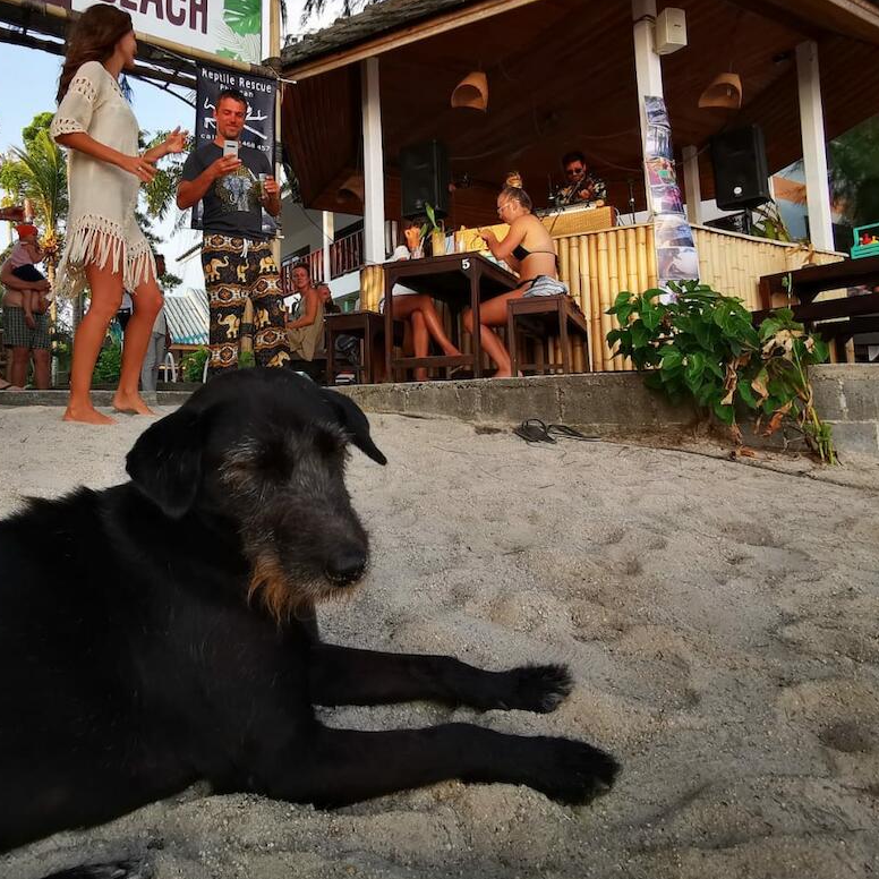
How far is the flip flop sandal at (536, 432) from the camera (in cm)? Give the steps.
Edges: (512, 430), (550, 431)
True span ≈ 29.3 cm
Apparent span = √((550 - 512)² + (431 - 430)²) = 38 px
Focal length ≈ 770 px
Depth = focal length × true span / apparent span = 770 × 29.3 / 38 = 593.7 cm
